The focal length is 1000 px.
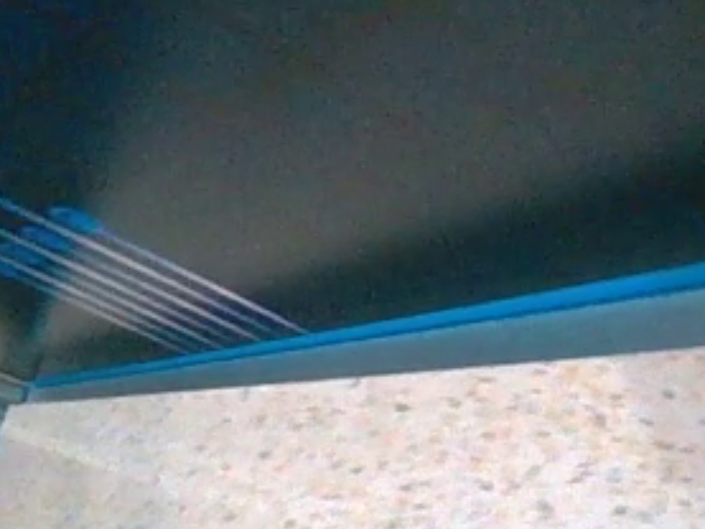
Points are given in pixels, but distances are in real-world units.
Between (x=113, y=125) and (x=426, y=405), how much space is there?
113mm

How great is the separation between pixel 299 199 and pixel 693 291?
0.346ft

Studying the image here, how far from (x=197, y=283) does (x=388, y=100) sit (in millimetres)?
173

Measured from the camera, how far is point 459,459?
10.10 inches

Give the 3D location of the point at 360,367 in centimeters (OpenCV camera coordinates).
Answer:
(0.2, 3.4, 32.4)

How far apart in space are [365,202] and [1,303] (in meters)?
0.292

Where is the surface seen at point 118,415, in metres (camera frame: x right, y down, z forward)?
(-0.115, 0.075, 0.486)

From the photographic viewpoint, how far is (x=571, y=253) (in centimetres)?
25.7

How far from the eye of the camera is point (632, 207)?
0.741ft

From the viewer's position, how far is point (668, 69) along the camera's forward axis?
0.176m

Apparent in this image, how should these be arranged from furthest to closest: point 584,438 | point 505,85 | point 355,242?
point 355,242 → point 584,438 → point 505,85

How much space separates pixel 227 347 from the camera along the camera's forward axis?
0.433m

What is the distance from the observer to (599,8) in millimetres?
166

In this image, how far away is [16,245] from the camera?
38.9cm

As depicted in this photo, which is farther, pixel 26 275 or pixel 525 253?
pixel 26 275

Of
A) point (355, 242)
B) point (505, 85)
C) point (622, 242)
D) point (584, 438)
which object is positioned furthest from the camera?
point (355, 242)

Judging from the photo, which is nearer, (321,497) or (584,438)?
(584,438)

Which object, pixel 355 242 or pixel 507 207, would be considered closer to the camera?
pixel 507 207

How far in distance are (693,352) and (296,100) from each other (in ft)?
0.329

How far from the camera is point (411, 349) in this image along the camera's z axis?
12.10 inches

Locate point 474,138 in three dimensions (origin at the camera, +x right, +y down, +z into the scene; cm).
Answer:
(2.6, -2.7, 21.6)

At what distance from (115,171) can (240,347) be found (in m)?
0.150

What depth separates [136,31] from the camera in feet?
0.697
